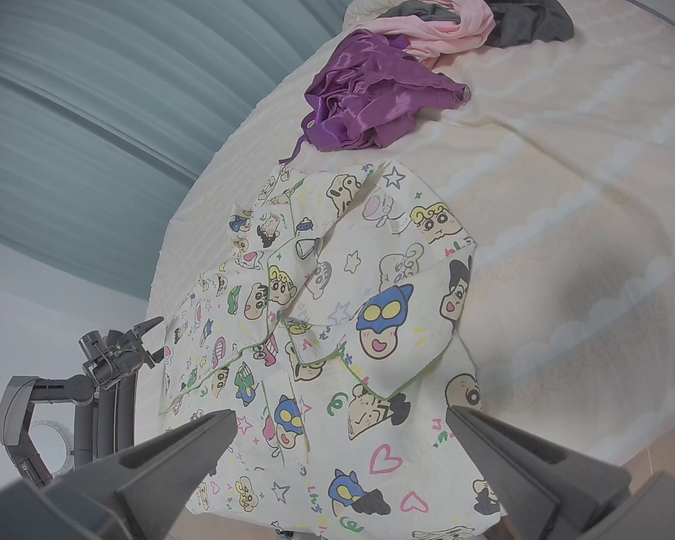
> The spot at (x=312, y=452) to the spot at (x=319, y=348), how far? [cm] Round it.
Close to 9 cm.
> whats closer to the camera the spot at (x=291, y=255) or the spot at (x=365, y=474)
The closer one is the spot at (x=365, y=474).
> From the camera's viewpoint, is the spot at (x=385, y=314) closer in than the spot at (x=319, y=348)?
yes
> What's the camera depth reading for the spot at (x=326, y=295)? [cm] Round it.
23 cm.
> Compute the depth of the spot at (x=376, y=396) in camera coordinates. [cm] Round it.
Roughly 14 cm from the viewpoint.
